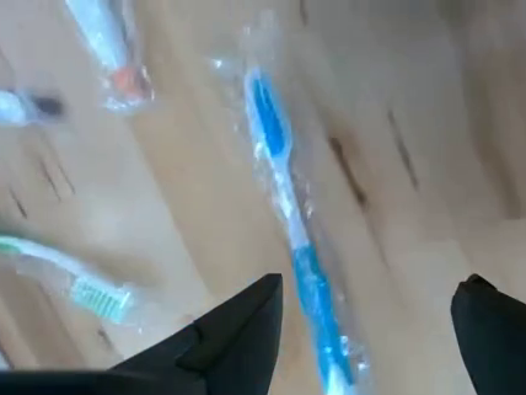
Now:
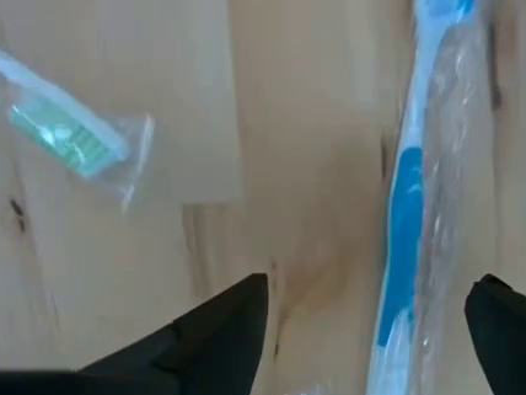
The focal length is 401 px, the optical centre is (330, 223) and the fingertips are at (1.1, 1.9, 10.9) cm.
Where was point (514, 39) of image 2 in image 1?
[356, 145]
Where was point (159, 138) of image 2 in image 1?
[146, 289]
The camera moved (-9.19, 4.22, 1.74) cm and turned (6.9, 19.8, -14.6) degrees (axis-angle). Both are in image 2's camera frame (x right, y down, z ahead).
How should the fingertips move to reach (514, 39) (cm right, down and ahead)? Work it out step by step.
Match in image 1: (356, 145)
Lens distortion: small
Without the rotation = (356, 145) rotated by (-6.9, -19.8, 14.6) degrees = (230, 184)
Disparity in x = 230 - 514 = -284 px
Pixels from centre = 230 - 330 = -100 px
Depth = (focal length × move right - pixels from centre × move ahead) / disparity = (401 × (-9.19) - (-100) × 1.74) / (-284) = (-3685.19 - (-174)) / (-284) = -3511.19 / (-284) = 12.4 cm
Right of the camera = (x - centre x) × depth / focal length = (514 - 330) × 12.4 / 401 = 5.7 cm
Down from the camera = (y - centre y) × depth / focal length = (39 - 223) × 12.4 / 401 = -5.7 cm
Offset = (right, down, depth) - fingertips = (5.7, -5.7, 12.4) - (1.1, 1.9, 10.9) = (4.6, -7.6, 1.5) cm
Between the fingers? no
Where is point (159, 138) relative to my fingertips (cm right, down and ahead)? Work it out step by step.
Match in image 1: (146, 289)
Lens distortion: small
Without the rotation = (146, 289) rotated by (-6.9, -19.8, 14.6) degrees = (-93, 280)
Disparity in x = -93 - 159 = -252 px
Pixels from centre = -93 - 330 = -423 px
Depth = (focal length × move right - pixels from centre × move ahead) / disparity = (401 × (-9.19) - (-423) × 1.74) / (-252) = (-3685.19 - (-736.02)) / (-252) = -2949.17 / (-252) = 11.7 cm
Right of the camera = (x - centre x) × depth / focal length = (159 - 330) × 11.7 / 401 = -5.0 cm
Down from the camera = (y - centre y) × depth / focal length = (138 - 223) × 11.7 / 401 = -2.5 cm
Offset = (right, down, depth) - fingertips = (-5.0, -2.5, 11.7) - (1.1, 1.9, 10.9) = (-6.1, -4.4, 0.8) cm
Between the fingers? no
